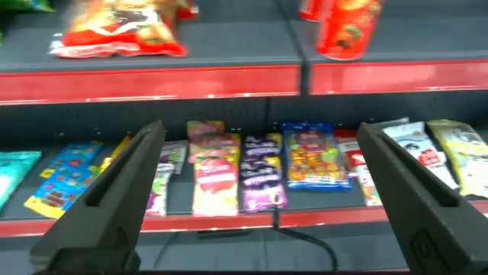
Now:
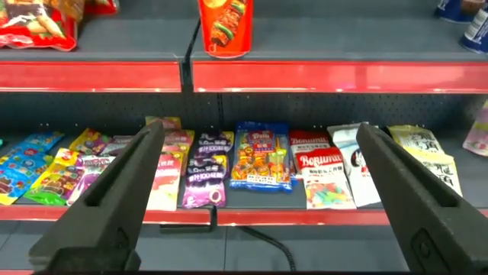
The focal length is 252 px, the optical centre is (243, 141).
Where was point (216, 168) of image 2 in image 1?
[270, 170]
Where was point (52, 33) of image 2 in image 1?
[163, 39]
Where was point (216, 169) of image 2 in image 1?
[271, 172]
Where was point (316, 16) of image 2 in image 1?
[399, 16]
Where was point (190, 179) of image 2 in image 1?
[246, 182]
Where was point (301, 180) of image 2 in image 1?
[355, 178]
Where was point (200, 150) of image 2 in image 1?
[249, 152]
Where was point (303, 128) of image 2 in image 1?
[345, 127]
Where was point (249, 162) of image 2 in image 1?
[304, 162]
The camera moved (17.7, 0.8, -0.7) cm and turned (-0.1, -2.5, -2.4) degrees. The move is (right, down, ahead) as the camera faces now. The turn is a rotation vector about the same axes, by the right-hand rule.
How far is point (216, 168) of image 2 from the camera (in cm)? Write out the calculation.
Match in image 1: (270, 170)
Lens distortion: small
Corrected for the turn = (270, 170) rotated by (0.1, 2.5, 2.4) degrees = (280, 171)
Shift in x = 280 - 216 = 64 px
Pixels from centre = 280 - 243 = 37 px
Depth = (focal length * move right - pixels from centre * move ahead) / shift = (252 * 17.7 - 37 * (-0.7)) / 64 = (4460.4 - (-25.9)) / 64 = 4486.3 / 64 = 70.1 cm
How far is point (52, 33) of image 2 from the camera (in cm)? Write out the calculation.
Match in image 1: (163, 39)
Lens distortion: small
Corrected for the turn = (163, 39) rotated by (0.1, 2.5, 2.4) degrees = (179, 37)
Shift in x = 179 - 52 = 127 px
Pixels from centre = 179 - 243 = -64 px
Depth = (focal length * move right - pixels from centre * move ahead) / shift = (252 * 17.7 - (-64) * (-0.7)) / 127 = (4460.4 - 44.8) / 127 = 4415.6 / 127 = 34.8 cm
